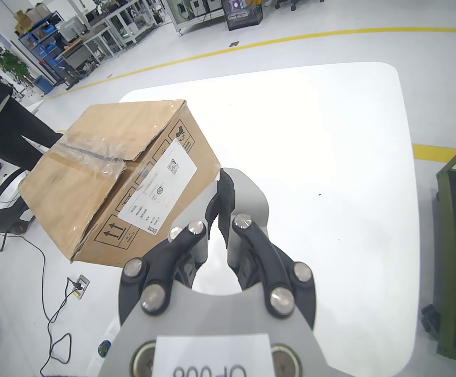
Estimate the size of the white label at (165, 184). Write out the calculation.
Actual span: about 12.2 cm
Edges: (135, 225), (187, 155)
Span in pixels = sqrt((187 - 135)^2 + (225 - 155)^2) = 87 px
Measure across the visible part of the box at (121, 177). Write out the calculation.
Actual span: about 23.2 cm
Edges: (57, 246), (187, 108)
Span in pixels = sqrt((187 - 57)^2 + (246 - 108)^2) = 190 px
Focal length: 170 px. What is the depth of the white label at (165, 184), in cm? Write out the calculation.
Distance = focal length * actual span / span in pixels = 170 * 12.2 / 87 = 23.8 cm
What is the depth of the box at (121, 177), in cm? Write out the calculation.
Distance = focal length * actual span / span in pixels = 170 * 23.2 / 190 = 20.8 cm
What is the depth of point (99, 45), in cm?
411.2
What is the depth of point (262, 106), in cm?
42.3
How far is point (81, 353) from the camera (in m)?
0.841
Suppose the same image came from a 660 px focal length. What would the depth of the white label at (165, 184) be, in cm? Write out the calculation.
Distance = focal length * actual span / span in pixels = 660 * 12.2 / 87 = 92.6 cm
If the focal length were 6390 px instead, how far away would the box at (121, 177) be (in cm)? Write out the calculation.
Distance = focal length * actual span / span in pixels = 6390 * 23.2 / 190 = 780.3 cm
